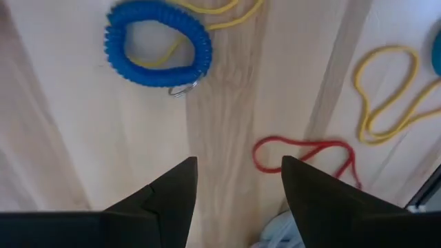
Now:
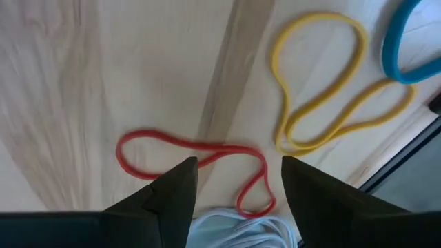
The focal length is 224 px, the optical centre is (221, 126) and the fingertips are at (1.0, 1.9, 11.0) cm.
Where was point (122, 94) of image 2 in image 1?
[263, 115]
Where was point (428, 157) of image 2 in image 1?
out of view
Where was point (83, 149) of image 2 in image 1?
[231, 157]
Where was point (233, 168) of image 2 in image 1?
[329, 158]
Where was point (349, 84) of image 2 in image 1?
[410, 86]
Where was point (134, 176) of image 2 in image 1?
[260, 171]
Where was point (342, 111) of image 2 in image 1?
[408, 106]
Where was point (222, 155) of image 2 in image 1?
[321, 148]
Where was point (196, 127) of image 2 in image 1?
[304, 131]
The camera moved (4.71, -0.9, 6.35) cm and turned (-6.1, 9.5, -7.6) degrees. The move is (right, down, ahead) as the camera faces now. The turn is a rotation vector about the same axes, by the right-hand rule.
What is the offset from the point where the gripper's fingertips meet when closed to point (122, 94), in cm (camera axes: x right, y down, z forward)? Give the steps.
In image 1: (263, 115)
Lens distortion: small
Corrected for the turn = (263, 115) rotated by (6.1, -9.5, 7.6) degrees = (228, 94)
Shift in x = 228 - 122 = 106 px
Pixels from centre = 228 - 221 = 7 px
Depth = (focal length * move right - pixels from centre * move ahead) / shift = (224 * 4.71 - 7 * 6.35) / 106 = (1055.04 - 44.45) / 106 = 1010.59 / 106 = 9.5 cm
Right of the camera = (x - centre x) * depth / focal length = (122 - 221) * 9.5 / 224 = -4.2 cm
Down from the camera = (y - centre y) * depth / focal length = (94 - 126) * 9.5 / 224 = -1.4 cm
From the fingertips = (right, down, depth) - fingertips = (-4.2, -1.4, 9.5) - (1.0, 1.9, 11.0) = (-5.2, -3.3, -1.5) cm
Is that point where the fingertips would close? no
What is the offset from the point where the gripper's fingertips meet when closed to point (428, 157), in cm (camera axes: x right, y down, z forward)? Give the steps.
In image 1: out of view, so can't triangulate
Depth ≈ 16.4 cm
Right of the camera = (x - centre x) * depth / focal length = (428 - 221) * 16.4 / 224 = 15.2 cm
Down from the camera = (y - centre y) * depth / focal length = (157 - 126) * 16.4 / 224 = 2.3 cm
From the fingertips = (right, down, depth) - fingertips = (15.2, 2.3, 16.4) - (1.0, 1.9, 11.0) = (14.2, 0.4, 5.4) cm
Is that point where the fingertips would close? no
